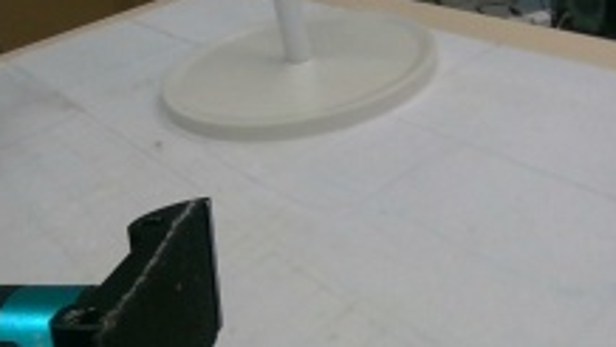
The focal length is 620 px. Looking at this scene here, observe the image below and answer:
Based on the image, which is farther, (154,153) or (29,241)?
(154,153)

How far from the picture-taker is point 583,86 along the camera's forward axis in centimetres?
38.4

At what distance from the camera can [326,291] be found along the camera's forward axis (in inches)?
10.59

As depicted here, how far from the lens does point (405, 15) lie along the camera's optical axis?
0.566 metres

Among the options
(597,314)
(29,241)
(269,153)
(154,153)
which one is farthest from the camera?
(154,153)

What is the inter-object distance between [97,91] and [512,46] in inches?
13.05

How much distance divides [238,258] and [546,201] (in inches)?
6.04

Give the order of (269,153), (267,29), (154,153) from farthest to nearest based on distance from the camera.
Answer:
(267,29), (154,153), (269,153)

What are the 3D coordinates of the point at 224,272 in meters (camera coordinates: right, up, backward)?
(-0.039, -0.047, -0.293)

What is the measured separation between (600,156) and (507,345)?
143mm

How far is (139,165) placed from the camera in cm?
40.1

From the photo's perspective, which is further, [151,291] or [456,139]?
[456,139]

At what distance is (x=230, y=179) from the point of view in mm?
365

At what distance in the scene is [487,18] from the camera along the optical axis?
518mm

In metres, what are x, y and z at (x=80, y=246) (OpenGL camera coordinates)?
(-0.120, -0.040, -0.335)

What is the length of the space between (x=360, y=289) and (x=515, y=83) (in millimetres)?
212

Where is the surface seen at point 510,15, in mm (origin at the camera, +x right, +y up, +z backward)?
(781, 608, -2345)

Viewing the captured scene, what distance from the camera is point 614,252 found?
0.254 m

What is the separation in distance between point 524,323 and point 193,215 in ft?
0.581

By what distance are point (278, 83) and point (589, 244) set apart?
252 millimetres

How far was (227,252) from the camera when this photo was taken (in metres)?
0.306

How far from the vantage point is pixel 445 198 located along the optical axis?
310 millimetres

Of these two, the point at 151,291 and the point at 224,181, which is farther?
the point at 224,181
